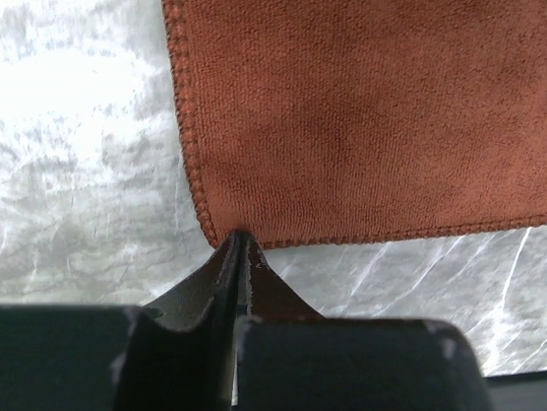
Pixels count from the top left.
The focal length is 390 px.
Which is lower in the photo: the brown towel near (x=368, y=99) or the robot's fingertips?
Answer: The robot's fingertips
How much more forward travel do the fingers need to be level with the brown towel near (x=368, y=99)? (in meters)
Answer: Roughly 0.03 m
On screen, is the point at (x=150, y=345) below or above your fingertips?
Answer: Below
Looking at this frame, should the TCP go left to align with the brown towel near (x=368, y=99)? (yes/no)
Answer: No
